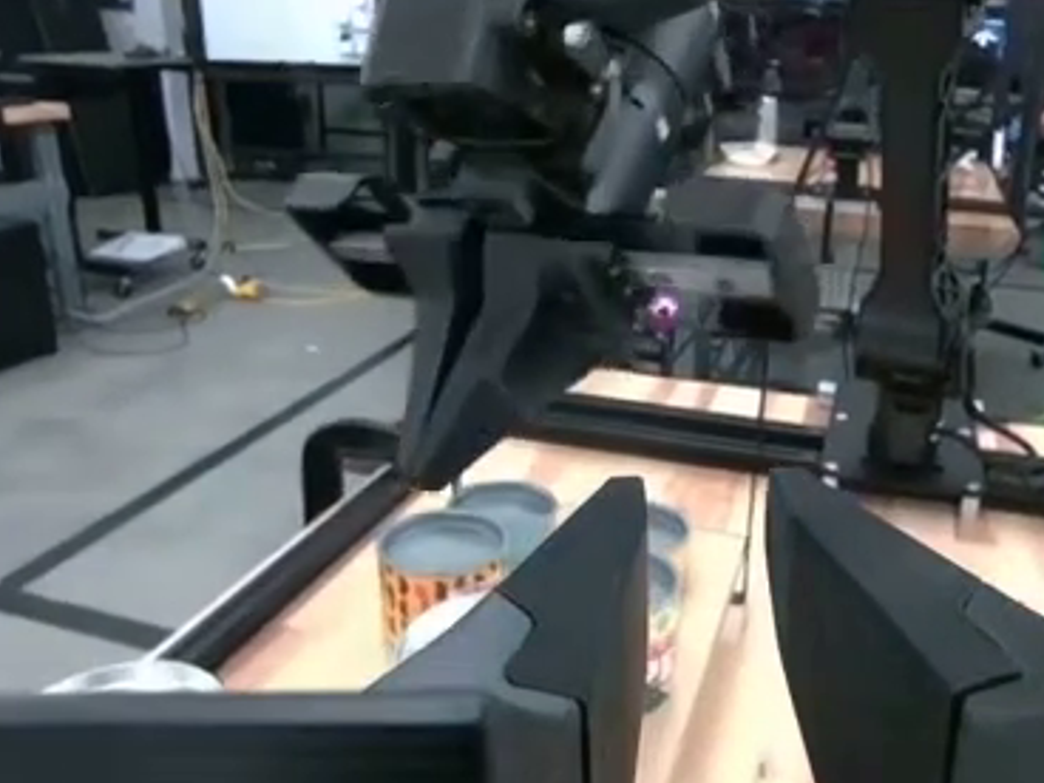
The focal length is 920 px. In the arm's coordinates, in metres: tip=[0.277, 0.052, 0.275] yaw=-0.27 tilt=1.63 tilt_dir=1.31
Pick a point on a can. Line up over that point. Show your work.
Can: at (443, 551)
Spot straight below the gripper: below the image
Offset right in the image ≈ -0.088 m
Offset up in the image ≈ 0.303 m
Image right, in the arm's axes = (cos(yaw), sin(yaw)) = (cos(-0.27), sin(-0.27)) = (0.964, -0.267)
Image up, in the arm's axes = (-sin(yaw), cos(yaw)) = (0.267, 0.964)
Move = offset right × image right + offset up × image up = -0.088 × (0.964, -0.267) + 0.303 × (0.267, 0.964) = (-0.004, 0.316) m
Target = tip + move = (0.277, 0.052) + (-0.004, 0.316) = (0.273, 0.368) m
Distance to move = √((-0.004)² + 0.316²) = 0.316 m
Lined up to begin with (within 0.02 m)? 0.316 ≥ 0.02, so no
